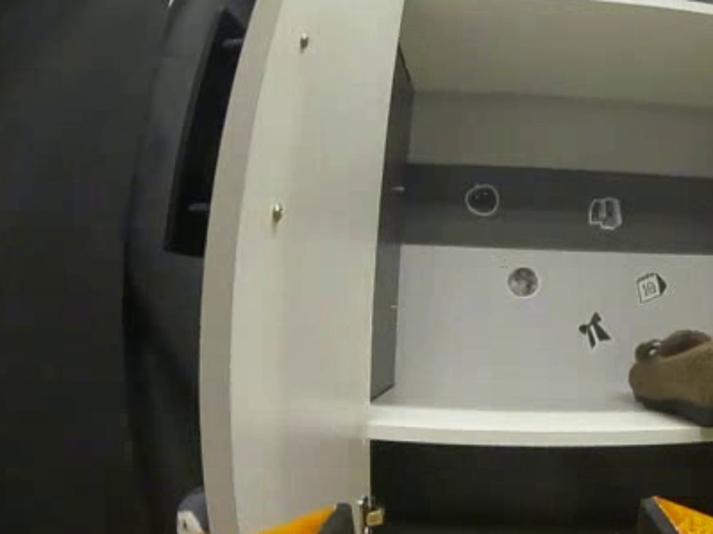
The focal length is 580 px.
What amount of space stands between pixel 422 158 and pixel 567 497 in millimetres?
536

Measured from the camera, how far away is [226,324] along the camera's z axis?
22.9 centimetres

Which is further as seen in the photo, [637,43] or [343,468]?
[637,43]

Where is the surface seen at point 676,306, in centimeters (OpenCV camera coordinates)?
(42.0, 6.2, 67.2)

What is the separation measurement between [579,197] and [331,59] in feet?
1.602

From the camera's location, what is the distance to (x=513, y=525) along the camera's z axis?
581 millimetres

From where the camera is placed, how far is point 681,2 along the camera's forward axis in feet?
1.527

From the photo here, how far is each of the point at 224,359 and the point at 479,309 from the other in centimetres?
53.7

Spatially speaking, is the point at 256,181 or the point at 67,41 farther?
the point at 67,41

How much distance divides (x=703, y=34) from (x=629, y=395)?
517 mm

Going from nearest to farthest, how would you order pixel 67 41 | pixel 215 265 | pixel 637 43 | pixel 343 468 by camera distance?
pixel 215 265 < pixel 343 468 < pixel 637 43 < pixel 67 41

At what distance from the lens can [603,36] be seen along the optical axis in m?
0.553

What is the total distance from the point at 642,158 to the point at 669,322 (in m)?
0.261

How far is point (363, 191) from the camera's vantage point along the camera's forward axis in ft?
1.505

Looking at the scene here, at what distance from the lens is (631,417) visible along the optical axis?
48.8cm

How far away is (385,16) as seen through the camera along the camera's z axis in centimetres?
46.8

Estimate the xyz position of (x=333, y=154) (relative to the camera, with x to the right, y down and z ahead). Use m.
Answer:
(-0.017, -0.081, 0.363)

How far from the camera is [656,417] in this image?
0.469 metres

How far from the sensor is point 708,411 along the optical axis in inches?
15.55

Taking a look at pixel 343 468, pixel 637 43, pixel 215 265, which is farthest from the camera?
pixel 637 43

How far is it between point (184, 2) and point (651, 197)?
1.049 meters

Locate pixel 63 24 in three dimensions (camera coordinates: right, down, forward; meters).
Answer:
(-0.526, -0.438, 0.794)

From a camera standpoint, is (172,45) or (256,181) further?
(172,45)
